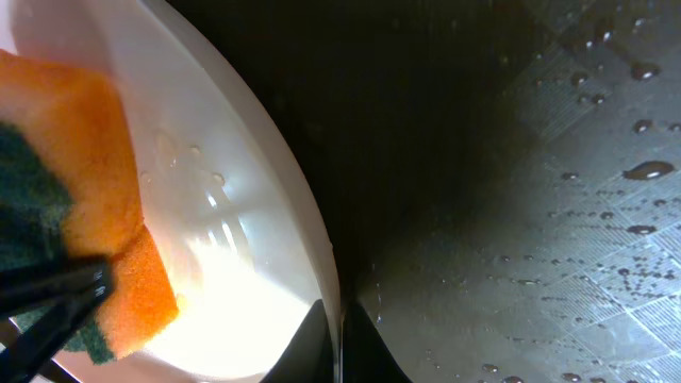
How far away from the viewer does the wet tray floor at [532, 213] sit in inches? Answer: 2.7 inches
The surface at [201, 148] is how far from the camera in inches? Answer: 3.6 inches
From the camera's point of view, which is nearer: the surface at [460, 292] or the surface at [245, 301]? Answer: The surface at [460, 292]
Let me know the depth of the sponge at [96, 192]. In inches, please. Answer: 3.9 inches
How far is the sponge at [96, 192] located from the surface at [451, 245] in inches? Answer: 3.9 inches
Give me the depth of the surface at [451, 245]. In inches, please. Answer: 3.1 inches
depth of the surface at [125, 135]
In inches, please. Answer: 4.0 inches
